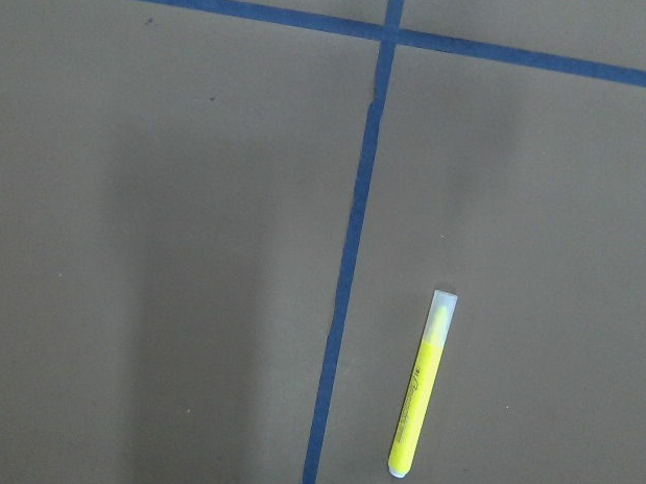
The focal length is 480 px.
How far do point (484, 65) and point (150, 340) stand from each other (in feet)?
0.964

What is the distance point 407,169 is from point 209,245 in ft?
0.474

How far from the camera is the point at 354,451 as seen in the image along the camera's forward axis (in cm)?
34.3

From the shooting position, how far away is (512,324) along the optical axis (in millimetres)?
332

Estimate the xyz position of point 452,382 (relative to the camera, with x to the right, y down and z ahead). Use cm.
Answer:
(9.0, 9.8, 33.7)

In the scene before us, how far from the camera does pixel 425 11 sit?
1.026ft

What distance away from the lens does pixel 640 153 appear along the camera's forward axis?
318mm

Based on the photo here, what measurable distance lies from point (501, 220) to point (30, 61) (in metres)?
0.334

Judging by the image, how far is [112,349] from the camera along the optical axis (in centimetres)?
34.0

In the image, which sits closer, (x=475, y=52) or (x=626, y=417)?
(x=475, y=52)

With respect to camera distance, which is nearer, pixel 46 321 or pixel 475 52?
pixel 475 52

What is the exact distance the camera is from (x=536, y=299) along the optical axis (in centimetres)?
33.0

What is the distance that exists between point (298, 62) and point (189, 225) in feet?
0.434

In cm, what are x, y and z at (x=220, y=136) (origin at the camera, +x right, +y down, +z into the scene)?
(-6.9, -7.1, 32.4)

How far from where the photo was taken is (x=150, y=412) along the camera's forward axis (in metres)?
0.344

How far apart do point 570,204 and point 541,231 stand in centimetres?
2.6

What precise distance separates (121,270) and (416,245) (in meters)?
0.204

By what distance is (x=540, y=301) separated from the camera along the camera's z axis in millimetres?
330

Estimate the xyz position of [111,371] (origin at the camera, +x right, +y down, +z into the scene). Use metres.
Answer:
(-0.150, 0.092, 0.342)

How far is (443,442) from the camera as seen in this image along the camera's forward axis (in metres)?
0.341
